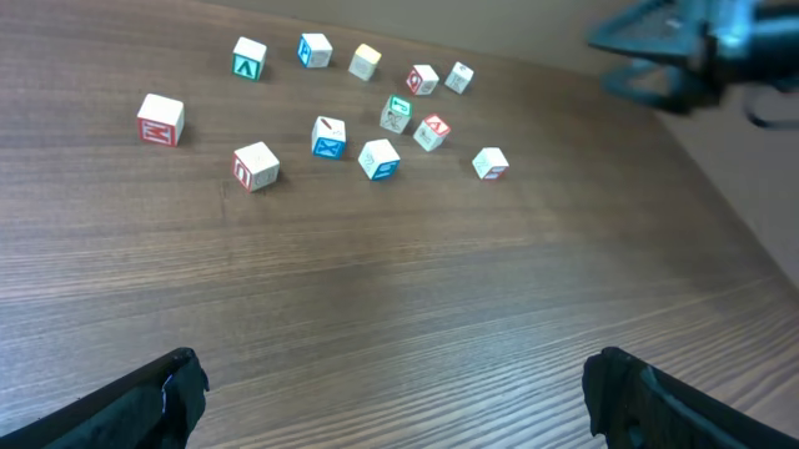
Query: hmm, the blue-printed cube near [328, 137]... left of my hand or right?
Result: Left.
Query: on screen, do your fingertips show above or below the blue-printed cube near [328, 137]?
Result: Below.
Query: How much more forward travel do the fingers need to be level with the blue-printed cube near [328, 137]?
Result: Approx. 34.8 cm.
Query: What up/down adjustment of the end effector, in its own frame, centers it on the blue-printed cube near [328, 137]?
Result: Down: 3.1 cm.
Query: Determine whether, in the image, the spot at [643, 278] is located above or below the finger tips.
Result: Above.
